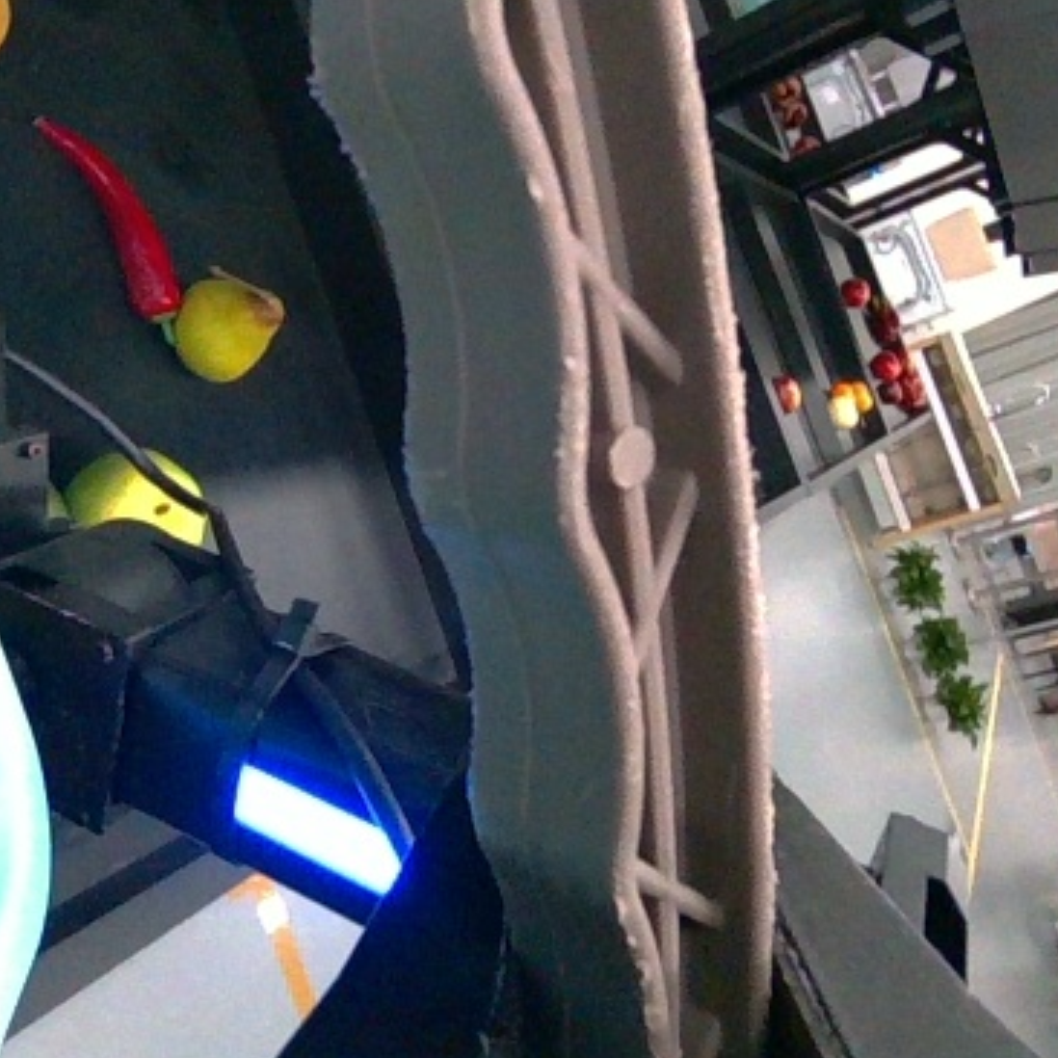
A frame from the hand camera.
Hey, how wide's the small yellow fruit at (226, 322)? It measures about 6.2 cm.
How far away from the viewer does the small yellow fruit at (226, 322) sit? About 78.5 cm.
